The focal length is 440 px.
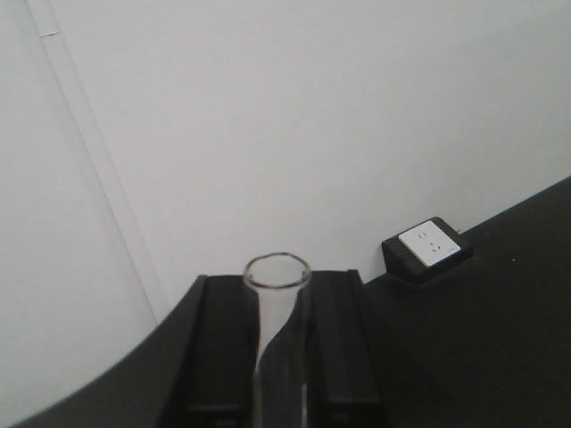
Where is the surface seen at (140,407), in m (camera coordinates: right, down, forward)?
(-0.020, 0.032, 0.066)

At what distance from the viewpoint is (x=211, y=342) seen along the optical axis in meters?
0.091

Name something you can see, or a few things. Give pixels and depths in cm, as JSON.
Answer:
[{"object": "test tube", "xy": [278, 299], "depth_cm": 9.6}]

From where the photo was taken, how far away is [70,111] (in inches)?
24.18

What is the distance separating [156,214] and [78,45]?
26.3 cm

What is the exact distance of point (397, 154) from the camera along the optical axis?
2.842 ft

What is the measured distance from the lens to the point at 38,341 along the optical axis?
2.111 feet

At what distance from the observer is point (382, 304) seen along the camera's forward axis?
804mm

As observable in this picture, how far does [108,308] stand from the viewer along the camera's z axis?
67.8 centimetres

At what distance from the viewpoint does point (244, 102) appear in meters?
0.720

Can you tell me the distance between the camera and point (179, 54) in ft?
2.184

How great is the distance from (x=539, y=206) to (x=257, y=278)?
1064 millimetres

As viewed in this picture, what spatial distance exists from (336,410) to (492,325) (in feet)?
2.290

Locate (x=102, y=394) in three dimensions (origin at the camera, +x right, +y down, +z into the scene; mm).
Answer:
(-27, 31, 68)

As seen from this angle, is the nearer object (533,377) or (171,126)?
(533,377)

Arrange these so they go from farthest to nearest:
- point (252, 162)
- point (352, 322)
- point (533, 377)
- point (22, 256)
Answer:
point (252, 162) → point (22, 256) → point (533, 377) → point (352, 322)

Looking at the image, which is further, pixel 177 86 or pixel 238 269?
pixel 238 269

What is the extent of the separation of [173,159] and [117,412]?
641 mm
